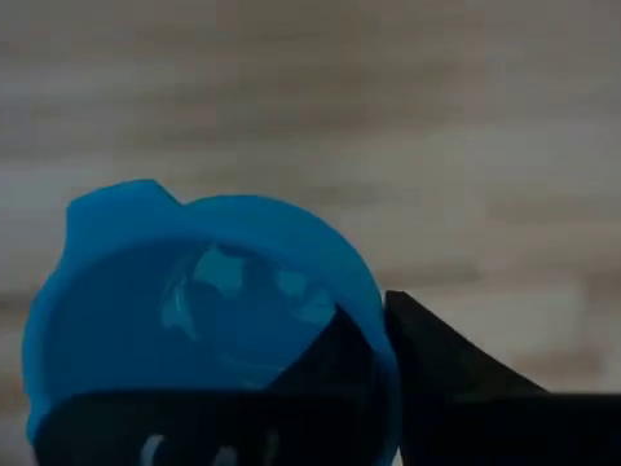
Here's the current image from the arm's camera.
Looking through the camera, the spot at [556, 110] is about 5.2 inches away.
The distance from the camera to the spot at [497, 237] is 6.2 inches.
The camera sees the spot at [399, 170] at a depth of 5.6 inches.
